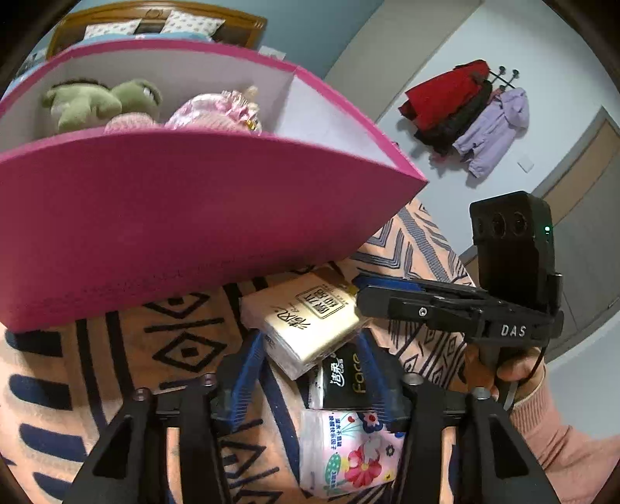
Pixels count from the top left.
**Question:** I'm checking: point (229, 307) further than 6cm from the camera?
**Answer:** yes

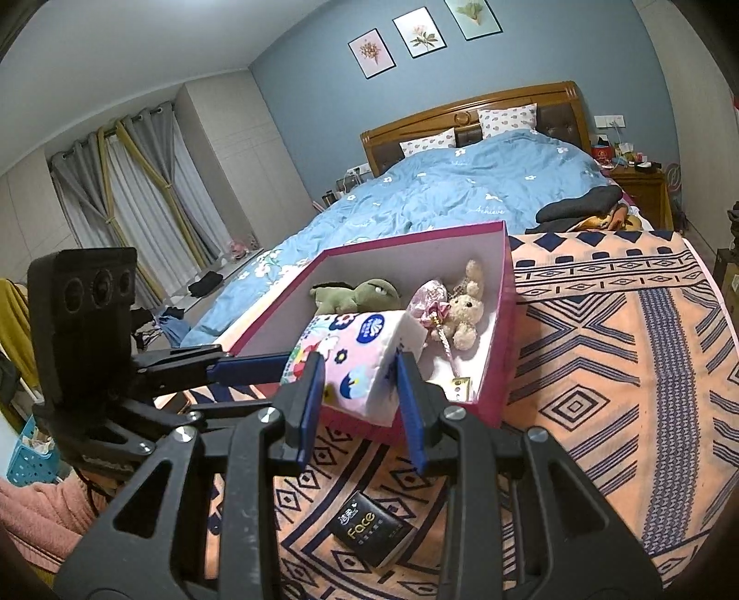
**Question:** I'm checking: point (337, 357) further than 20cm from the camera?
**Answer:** no

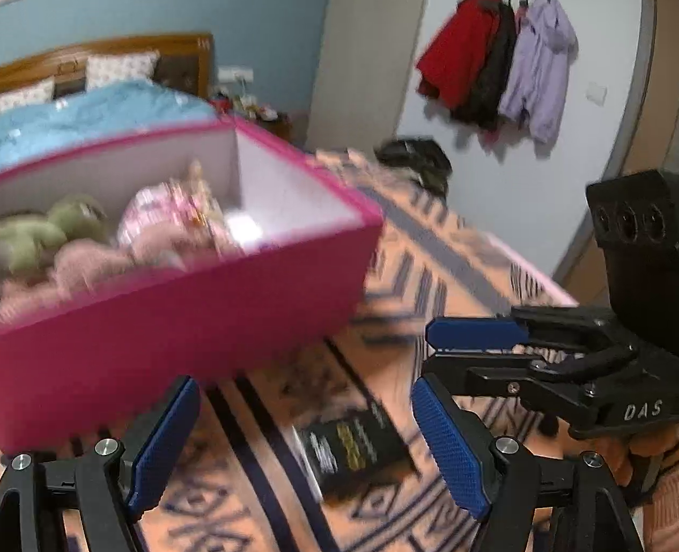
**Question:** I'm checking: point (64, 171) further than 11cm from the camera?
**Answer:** yes

